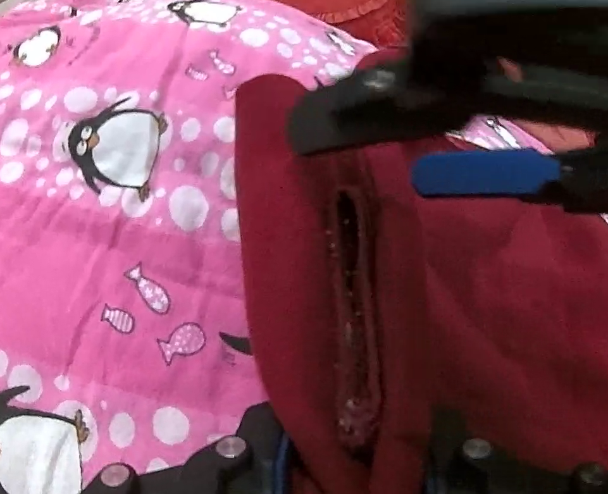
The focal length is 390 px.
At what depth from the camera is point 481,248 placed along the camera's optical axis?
0.178m

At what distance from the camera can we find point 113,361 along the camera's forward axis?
12.5cm

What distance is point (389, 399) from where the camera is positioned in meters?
0.086

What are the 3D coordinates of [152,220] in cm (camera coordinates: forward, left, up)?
(16.0, 6.6, 1.2)

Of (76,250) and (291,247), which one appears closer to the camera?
(291,247)

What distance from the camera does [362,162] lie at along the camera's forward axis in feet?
0.403

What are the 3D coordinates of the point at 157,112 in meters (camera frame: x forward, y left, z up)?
(0.173, 0.073, 0.066)

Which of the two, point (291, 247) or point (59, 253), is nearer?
point (291, 247)

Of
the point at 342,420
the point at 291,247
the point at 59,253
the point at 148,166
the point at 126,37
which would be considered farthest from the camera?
the point at 126,37

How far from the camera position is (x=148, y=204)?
6.39 inches

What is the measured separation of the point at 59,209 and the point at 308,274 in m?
0.119

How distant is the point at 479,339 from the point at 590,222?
0.146m

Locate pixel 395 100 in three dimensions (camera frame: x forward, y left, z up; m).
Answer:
(0.074, -0.018, 0.031)

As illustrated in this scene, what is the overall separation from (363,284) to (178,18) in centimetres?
22.0

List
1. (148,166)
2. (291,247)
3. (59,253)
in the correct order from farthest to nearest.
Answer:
(148,166), (59,253), (291,247)

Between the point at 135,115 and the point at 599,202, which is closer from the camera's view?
the point at 599,202

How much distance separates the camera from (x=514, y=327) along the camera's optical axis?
0.517 ft

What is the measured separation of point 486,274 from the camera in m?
0.169

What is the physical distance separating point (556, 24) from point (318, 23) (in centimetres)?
31.7

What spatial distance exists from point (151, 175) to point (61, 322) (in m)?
0.077

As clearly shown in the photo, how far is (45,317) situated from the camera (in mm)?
121

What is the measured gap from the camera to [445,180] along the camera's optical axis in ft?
0.452

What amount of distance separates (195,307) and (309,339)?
7.1 cm
